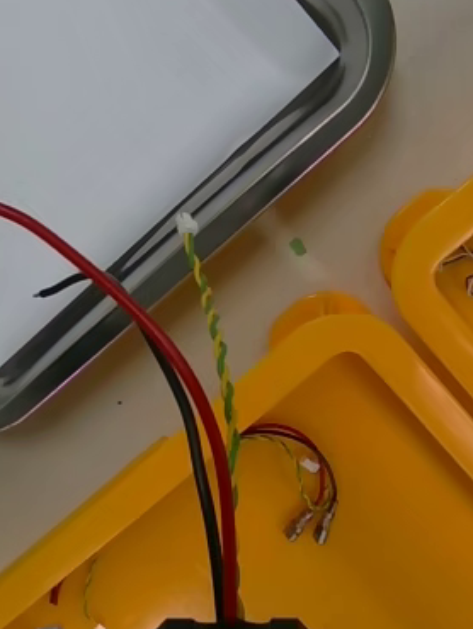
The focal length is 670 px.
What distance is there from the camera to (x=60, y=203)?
0.291m

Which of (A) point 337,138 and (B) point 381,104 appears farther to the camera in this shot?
(B) point 381,104

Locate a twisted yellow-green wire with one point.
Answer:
[210,330]

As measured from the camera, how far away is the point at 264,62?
0.898 feet

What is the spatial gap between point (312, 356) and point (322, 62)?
0.395 feet

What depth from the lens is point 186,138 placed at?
11.11 inches

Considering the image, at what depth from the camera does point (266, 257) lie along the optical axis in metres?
0.299

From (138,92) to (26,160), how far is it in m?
0.057

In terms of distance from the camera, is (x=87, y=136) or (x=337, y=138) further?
(x=87, y=136)

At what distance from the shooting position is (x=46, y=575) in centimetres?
26.5

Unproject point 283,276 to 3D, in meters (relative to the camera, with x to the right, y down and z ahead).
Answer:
(0.021, -0.017, 0.301)

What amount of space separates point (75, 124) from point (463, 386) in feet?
0.616

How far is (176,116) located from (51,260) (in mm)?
83

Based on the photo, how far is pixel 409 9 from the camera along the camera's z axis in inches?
10.68

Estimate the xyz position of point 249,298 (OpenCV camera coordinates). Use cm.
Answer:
(0.6, -0.7, 30.4)

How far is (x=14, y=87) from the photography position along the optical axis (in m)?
0.280

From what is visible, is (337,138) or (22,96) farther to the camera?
(22,96)

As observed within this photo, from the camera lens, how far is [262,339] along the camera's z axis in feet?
1.012
